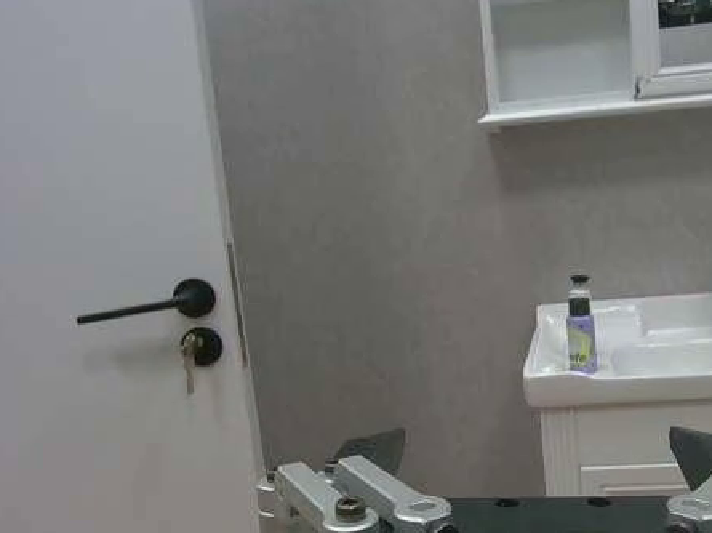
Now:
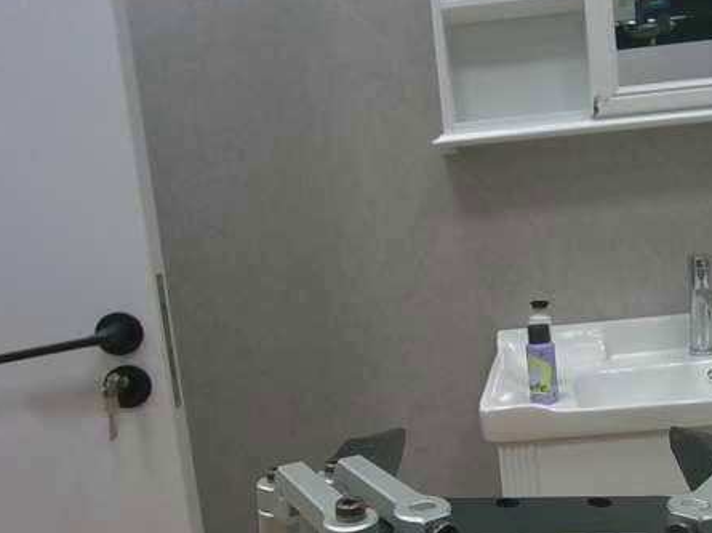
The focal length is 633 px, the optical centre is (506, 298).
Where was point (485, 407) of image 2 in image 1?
[528, 373]
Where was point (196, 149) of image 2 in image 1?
[252, 128]
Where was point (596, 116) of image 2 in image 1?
[637, 96]
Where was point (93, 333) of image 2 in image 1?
[171, 297]
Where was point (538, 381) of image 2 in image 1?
[577, 352]
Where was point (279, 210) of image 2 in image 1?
[330, 187]
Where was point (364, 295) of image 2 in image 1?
[409, 269]
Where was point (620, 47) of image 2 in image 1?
[661, 27]
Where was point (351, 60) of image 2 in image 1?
[399, 42]
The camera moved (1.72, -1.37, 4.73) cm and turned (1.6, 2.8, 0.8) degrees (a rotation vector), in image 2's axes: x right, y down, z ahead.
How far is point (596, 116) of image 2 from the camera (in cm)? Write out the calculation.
In image 1: (637, 96)
Lens distortion: small
With the camera's turn undone = (637, 96) rotated by (-1.6, -2.8, -0.8) degrees = (601, 115)
Disparity in x = 601 - 596 = 5 px, too small to triangulate
Depth ≈ 112.7 cm
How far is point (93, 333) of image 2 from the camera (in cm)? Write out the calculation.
In image 1: (171, 297)
Lens distortion: small
With the camera's turn undone = (171, 297) rotated by (-1.6, -2.8, -0.8) degrees = (130, 320)
Disparity in x = 130 - 93 = 37 px
Pixels from centre = 130 - 506 = -376 px
Depth = (focal length · move right - pixels from centre · move ahead) / disparity = (633 · 1.72 - (-376) · 4.73) / 37 = (1088.76 - (-1778.48)) / 37 = 2867.24 / 37 = 77.5 cm
